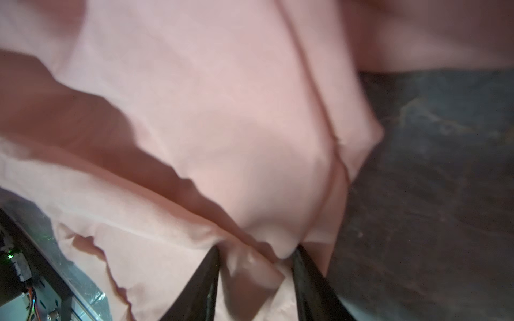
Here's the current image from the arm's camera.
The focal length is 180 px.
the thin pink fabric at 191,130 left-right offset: Left: 2.8 cm.
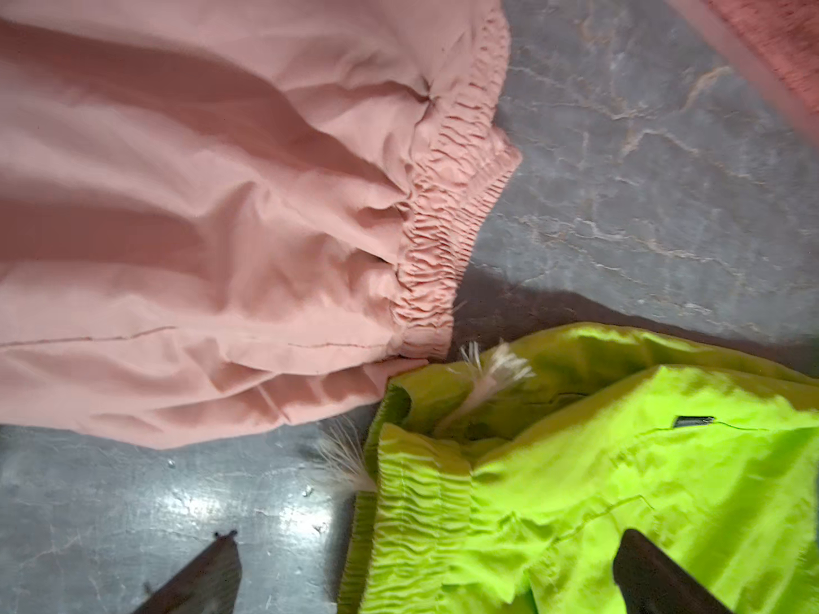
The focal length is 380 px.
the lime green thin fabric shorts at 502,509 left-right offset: Right: 4.1 cm.
